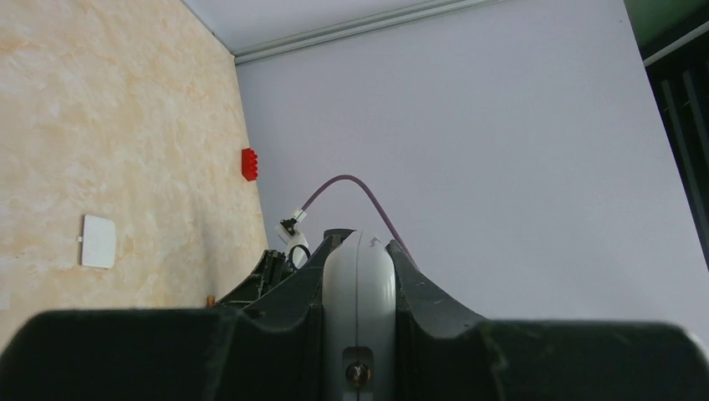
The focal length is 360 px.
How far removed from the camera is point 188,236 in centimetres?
50.5

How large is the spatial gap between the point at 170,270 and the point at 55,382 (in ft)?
1.55

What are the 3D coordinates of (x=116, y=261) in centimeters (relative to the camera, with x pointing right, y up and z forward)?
(-24.9, -6.3, 36.5)

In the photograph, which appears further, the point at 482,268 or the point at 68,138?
the point at 482,268

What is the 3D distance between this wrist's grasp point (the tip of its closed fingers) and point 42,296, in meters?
0.29

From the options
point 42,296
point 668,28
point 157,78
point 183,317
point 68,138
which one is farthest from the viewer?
point 668,28

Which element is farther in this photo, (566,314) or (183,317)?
(566,314)

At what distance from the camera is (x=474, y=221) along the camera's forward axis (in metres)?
0.83

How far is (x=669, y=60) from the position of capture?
6.840ft

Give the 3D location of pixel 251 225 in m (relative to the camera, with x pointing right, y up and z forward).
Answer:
(-0.224, -0.052, 0.740)

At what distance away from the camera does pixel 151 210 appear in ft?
1.43

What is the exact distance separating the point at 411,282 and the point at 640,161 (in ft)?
3.10

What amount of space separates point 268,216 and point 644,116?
900mm

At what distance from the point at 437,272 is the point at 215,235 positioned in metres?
0.49

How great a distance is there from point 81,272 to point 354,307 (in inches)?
13.85

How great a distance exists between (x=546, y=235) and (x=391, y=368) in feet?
2.77

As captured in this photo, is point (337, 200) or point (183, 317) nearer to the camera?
point (183, 317)

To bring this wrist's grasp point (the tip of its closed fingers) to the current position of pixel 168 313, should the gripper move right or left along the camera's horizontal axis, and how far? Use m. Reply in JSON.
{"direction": "left", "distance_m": 0.019}

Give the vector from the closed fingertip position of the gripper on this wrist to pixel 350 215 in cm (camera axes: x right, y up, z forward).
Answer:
(-2.3, -1.5, 70.8)

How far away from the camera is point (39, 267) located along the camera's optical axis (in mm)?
286

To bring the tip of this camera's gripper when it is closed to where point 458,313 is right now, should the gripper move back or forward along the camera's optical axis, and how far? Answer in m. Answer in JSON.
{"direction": "back", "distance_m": 0.069}

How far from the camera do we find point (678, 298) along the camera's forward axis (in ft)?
2.56

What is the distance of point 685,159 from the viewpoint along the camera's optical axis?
2212mm

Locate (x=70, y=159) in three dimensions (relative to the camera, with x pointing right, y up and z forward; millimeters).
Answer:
(-273, 38, 336)

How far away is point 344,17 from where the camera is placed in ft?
2.82

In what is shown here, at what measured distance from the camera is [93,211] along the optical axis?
350 millimetres

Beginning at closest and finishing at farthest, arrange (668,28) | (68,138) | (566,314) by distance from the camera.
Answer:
1. (68,138)
2. (566,314)
3. (668,28)
